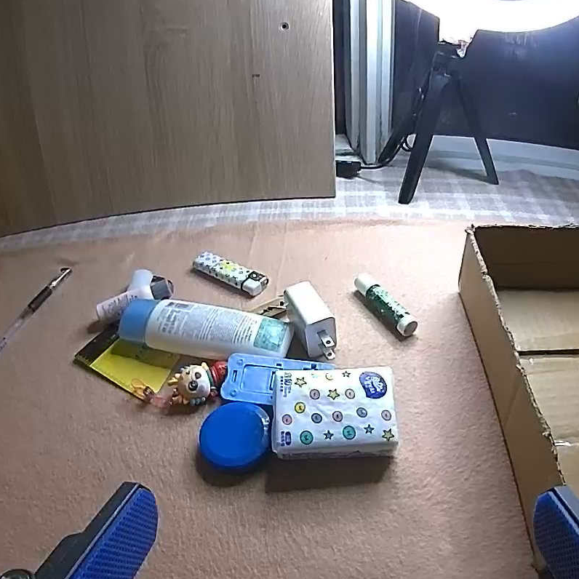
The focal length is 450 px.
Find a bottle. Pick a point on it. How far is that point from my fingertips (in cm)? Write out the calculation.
Where the fingertips would meet: pixel (346, 480), depth ≈ 12.9 cm
Bottle: pixel (197, 330), depth ≈ 32.8 cm
Forward = object depth - fingertip depth = 32.8 - 12.9 = 19.9 cm
Right of the fingertips ≈ -11.1 cm
Down from the fingertips ≈ -5.7 cm
Total distance = sqrt(forward^2 + right^2 + down^2) = sqrt(19.9^2 + (-11.1)^2 + (-5.7)^2) = 23.5 cm
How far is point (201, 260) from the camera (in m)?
0.412
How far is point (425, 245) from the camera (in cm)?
43.4
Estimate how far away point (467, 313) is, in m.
0.360
